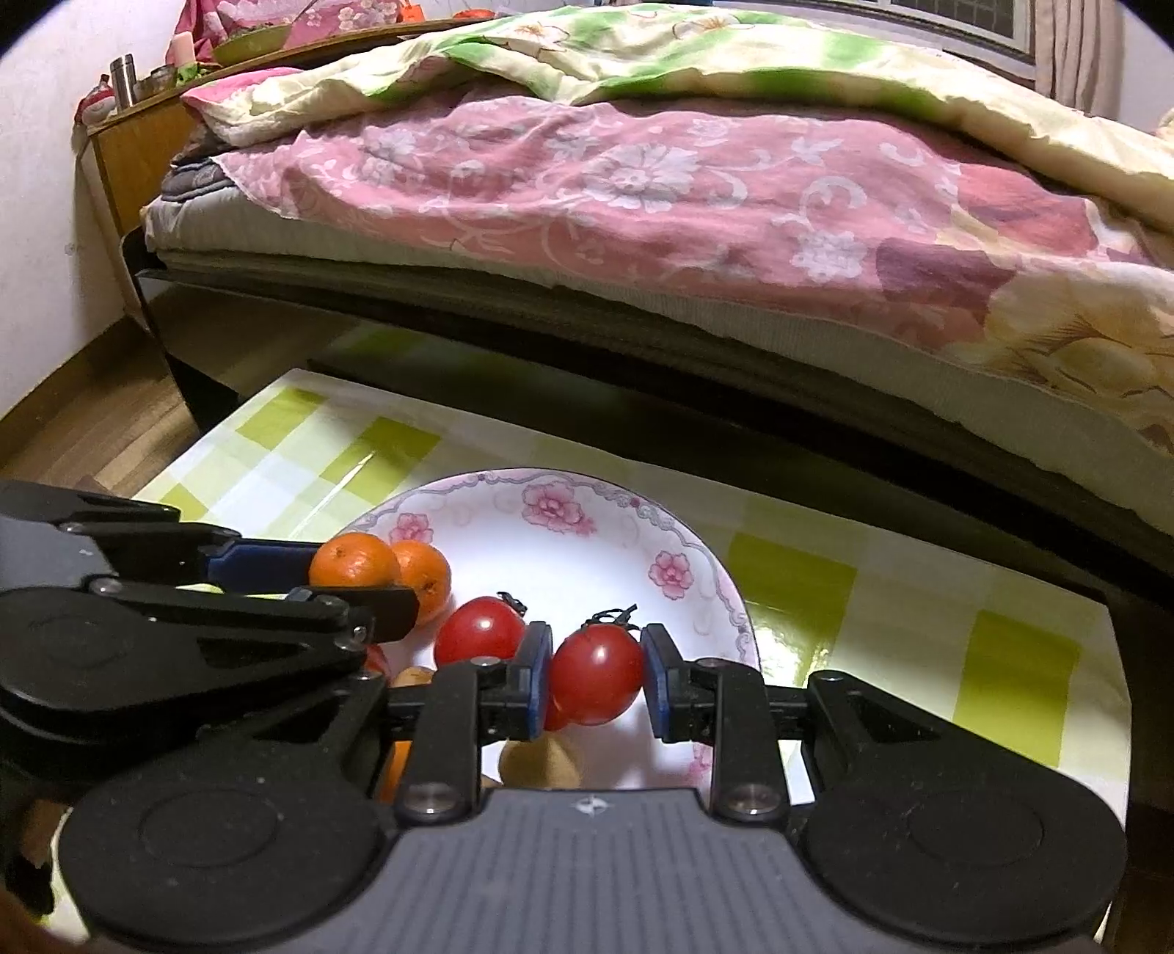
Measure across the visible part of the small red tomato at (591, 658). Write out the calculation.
Actual size ≈ 2.8 cm
Edge pixels: (588, 619), (598, 725)
Apparent size = √((598 − 588)² + (725 − 619)²) = 106 px
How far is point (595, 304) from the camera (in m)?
0.239
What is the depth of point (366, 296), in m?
0.325
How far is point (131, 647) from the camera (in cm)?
6.8
